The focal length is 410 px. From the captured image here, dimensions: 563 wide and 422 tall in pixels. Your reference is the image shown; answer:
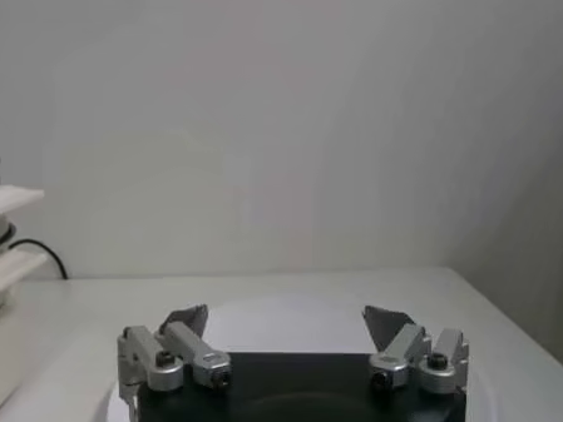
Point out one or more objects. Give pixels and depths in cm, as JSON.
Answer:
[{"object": "white plate", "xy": [290, 317], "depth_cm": 49.3}]

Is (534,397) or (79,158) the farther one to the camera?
(79,158)

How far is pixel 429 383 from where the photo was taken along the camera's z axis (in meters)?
0.146

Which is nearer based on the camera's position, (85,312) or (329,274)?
(85,312)

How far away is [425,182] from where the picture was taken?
63.3 centimetres

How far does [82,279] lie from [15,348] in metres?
0.299

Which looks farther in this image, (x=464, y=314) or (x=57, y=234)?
(x=57, y=234)

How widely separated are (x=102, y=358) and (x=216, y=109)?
1.225 ft

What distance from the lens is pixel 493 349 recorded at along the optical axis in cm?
43.0

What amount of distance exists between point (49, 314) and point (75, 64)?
36.6cm

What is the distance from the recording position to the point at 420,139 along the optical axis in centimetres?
61.9

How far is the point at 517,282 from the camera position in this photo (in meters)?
0.668

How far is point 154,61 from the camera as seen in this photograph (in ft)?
1.976

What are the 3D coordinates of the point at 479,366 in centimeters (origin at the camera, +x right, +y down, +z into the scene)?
(19.3, 15.2, 40.2)

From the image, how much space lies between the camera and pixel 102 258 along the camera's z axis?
2.185 ft

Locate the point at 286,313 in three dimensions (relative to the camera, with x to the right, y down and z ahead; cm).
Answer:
(0.6, 12.5, 49.7)

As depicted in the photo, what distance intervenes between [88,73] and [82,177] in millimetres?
159

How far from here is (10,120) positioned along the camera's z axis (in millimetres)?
622
